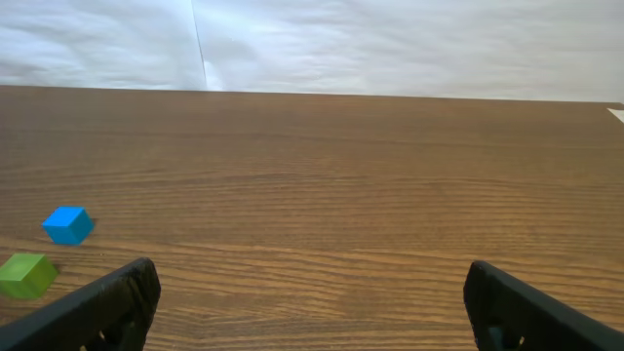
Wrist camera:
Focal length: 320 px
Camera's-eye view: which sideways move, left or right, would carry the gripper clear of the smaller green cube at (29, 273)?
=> Right
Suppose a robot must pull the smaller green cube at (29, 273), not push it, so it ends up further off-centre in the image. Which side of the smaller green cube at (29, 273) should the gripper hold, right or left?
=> Left
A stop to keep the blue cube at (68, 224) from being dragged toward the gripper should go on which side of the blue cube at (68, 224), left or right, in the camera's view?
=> Right
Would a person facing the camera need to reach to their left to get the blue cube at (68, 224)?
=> No
